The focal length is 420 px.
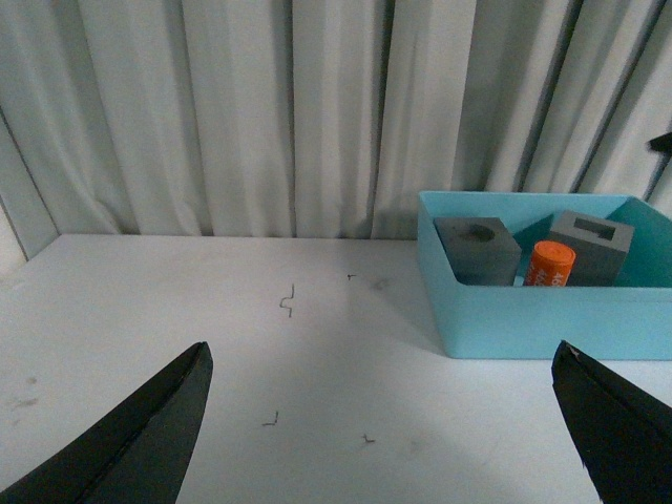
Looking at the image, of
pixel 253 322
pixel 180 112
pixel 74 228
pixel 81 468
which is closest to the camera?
pixel 81 468

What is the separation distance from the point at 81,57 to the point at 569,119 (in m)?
0.643

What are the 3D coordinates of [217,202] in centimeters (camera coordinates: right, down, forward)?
(-17.9, -8.5, 63.7)

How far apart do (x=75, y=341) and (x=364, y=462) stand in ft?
1.160

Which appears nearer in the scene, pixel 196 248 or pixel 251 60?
pixel 251 60

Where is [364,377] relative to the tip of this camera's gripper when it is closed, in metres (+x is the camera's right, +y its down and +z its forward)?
(0.022, 0.102, 0.334)

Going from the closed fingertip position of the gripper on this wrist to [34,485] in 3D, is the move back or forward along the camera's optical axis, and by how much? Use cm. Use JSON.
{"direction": "back", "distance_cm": 4.2}

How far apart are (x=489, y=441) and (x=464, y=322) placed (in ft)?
0.363

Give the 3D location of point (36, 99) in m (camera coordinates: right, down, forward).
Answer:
(-0.385, -0.205, 0.535)

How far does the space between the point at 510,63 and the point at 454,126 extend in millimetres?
102

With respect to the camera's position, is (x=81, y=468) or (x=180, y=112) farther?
(x=180, y=112)

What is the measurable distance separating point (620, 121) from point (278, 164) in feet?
1.555

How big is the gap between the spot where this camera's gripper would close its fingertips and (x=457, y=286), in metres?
0.320

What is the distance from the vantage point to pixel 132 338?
0.481 m

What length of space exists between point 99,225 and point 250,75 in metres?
0.353

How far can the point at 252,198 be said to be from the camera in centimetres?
63.3

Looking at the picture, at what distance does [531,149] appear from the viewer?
1.990ft

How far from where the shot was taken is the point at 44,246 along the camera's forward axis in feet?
2.115

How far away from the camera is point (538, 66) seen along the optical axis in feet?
1.720

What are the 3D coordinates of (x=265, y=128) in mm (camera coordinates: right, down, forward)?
(-96, -176, 570)

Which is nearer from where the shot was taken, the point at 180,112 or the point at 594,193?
the point at 180,112

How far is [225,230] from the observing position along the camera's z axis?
67.2 centimetres

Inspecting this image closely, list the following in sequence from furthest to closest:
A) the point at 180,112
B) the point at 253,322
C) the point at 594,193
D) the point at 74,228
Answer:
the point at 74,228 → the point at 594,193 → the point at 180,112 → the point at 253,322

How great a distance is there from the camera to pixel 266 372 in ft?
1.440

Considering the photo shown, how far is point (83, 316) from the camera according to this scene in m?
0.512

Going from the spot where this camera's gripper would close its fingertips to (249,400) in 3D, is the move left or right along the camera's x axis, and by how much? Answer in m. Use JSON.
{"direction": "left", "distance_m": 0.093}

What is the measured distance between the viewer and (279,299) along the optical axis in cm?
54.2
